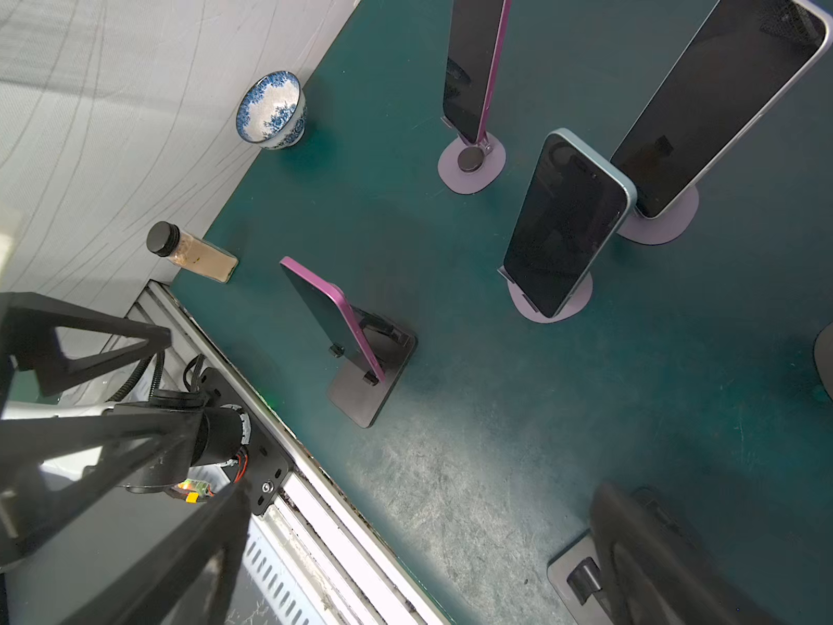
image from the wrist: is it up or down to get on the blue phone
Head up to aim at the blue phone.

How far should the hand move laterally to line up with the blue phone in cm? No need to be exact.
Roughly 11 cm to the right for the blue phone.

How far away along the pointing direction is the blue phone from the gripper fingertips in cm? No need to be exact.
About 19 cm.

